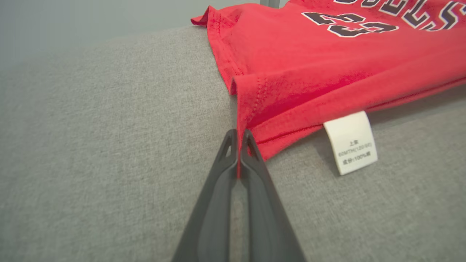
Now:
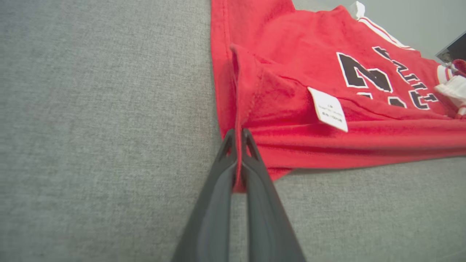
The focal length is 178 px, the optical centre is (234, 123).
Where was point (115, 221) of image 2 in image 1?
out of view
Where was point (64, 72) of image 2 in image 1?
out of view
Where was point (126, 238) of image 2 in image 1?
out of view
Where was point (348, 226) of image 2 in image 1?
out of view
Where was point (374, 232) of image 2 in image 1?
out of view
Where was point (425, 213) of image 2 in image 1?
out of view
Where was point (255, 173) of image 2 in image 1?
on the gripper
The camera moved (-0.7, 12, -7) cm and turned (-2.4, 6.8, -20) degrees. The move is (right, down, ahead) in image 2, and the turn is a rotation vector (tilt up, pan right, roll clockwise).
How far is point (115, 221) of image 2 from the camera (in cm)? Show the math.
Match in image 1: out of view, so can't triangulate
Estimated depth: about 8.5 cm
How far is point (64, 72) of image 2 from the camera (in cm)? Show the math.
Match in image 1: out of view, so can't triangulate
Estimated depth: about 10.8 cm
